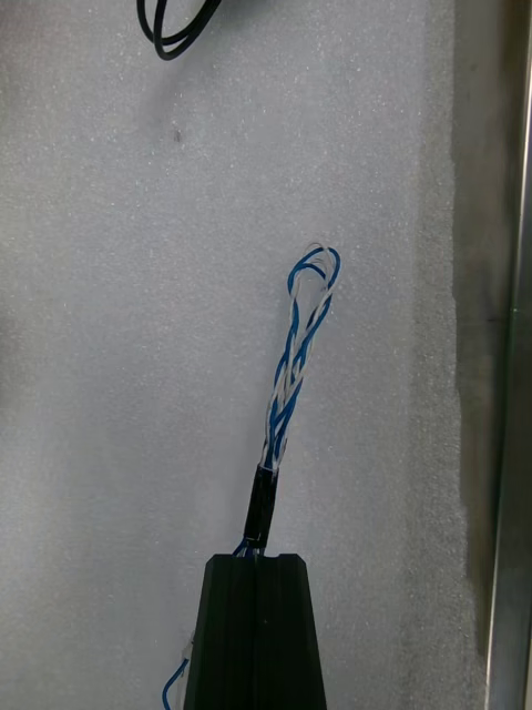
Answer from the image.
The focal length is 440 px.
Prompt: Is the surface at (31, 235) more than 8.1 centimetres from where the picture was taken? Answer yes or no.
Response: Yes.

Prompt: How far is the surface at (364, 124) from me, looking through this camera? Reply in plain English.
Response: The surface at (364, 124) is at a depth of 11.9 centimetres.

Prompt: how far away is the surface at (115, 119) from the camera in this shot
Reply in plain English.
Response: The surface at (115, 119) is at a depth of 11.6 centimetres.

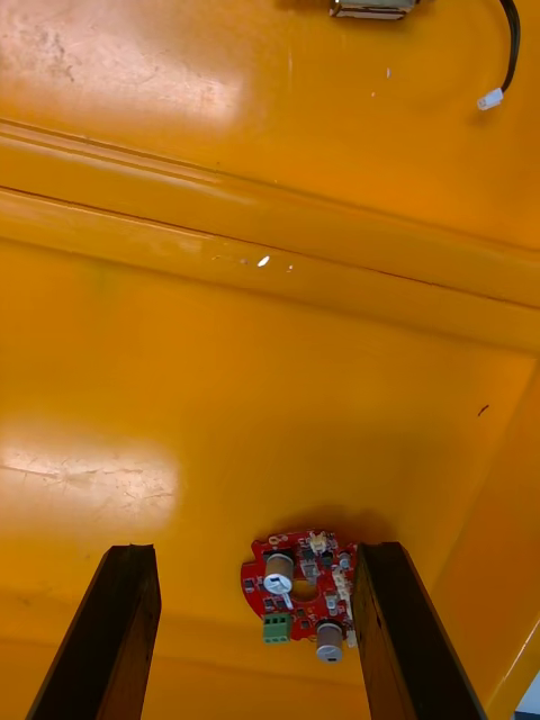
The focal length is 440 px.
Prompt: Is the yellow bin located at (271, 370) more than 50 centimetres from where the picture was taken? Answer yes or no.
Response: No.

Prompt: How far is the surface at (312, 587) from me, looking through this camera? Reply in plain English.
Response: The surface at (312, 587) is at a depth of 26.8 centimetres.

Prompt: how far away is the surface at (81, 466) from the camera in this shot
Reply in plain English.
Response: The surface at (81, 466) is at a depth of 24.3 centimetres.

